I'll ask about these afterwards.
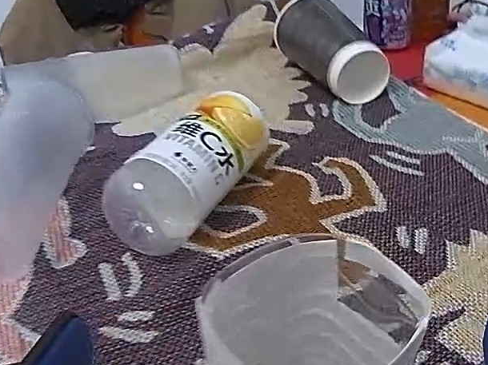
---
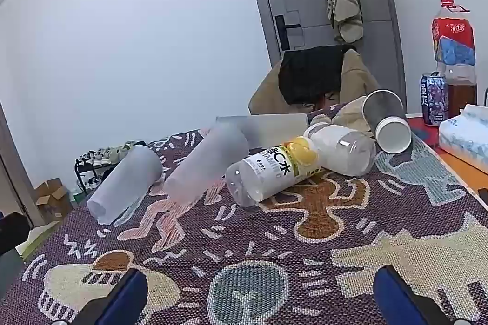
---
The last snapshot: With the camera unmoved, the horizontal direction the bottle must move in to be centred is left.
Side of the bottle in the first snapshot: left.
